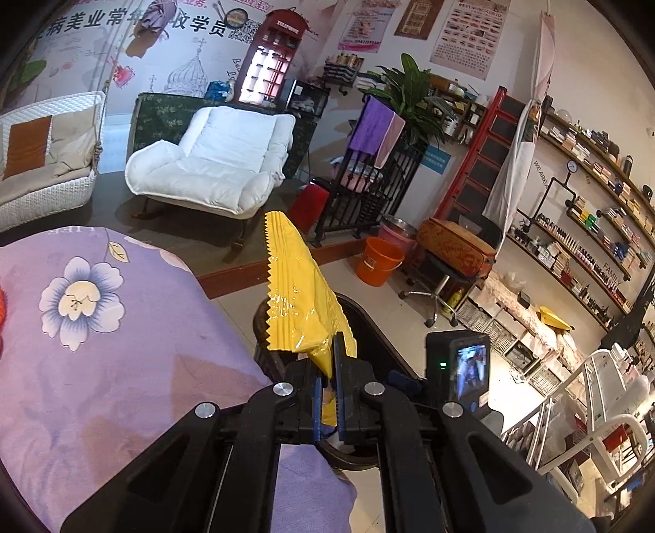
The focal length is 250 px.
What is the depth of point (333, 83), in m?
2.229
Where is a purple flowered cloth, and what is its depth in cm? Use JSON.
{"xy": [121, 354], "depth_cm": 18.0}
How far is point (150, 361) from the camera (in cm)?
19.0
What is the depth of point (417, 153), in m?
1.910
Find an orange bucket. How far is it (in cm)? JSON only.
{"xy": [380, 256], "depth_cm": 160.3}
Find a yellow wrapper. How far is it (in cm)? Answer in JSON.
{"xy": [306, 313], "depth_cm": 8.7}
